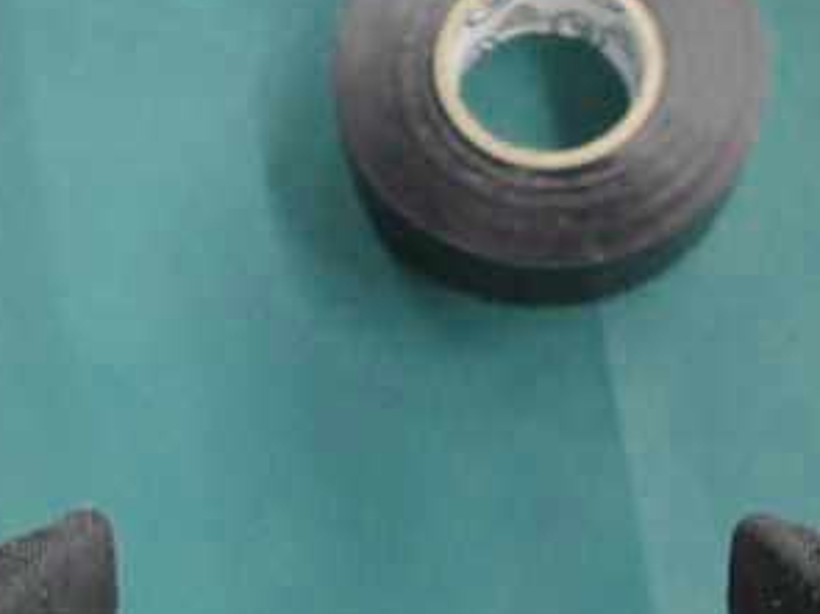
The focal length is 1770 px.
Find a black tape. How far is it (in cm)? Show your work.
Position in the image: (493, 226)
Endpoints: (337, 88), (763, 88)
Size in pixels = 763 - 337 = 426 px
Real size ≈ 6.9 cm
Distance from the camera = focal length × real size / size in pixels = 1770 × 6.9 / 426 = 28.7 cm
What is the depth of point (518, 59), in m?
0.309
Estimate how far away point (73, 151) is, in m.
0.306
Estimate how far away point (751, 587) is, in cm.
15.7
